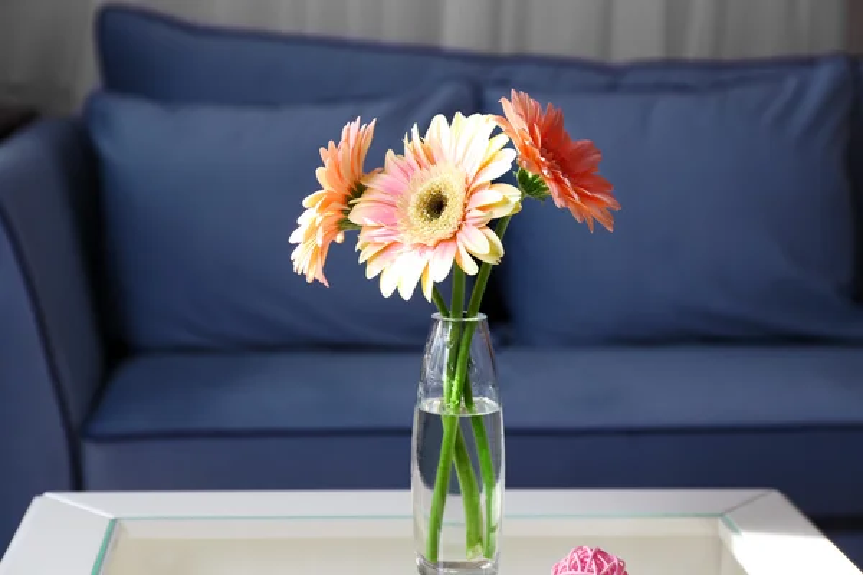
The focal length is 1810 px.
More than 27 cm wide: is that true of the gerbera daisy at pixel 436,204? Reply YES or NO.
NO.
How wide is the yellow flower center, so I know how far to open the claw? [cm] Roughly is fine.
5
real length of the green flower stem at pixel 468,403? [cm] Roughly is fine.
19
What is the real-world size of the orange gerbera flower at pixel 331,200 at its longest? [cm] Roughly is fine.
9
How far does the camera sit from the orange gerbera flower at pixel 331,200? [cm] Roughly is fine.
101
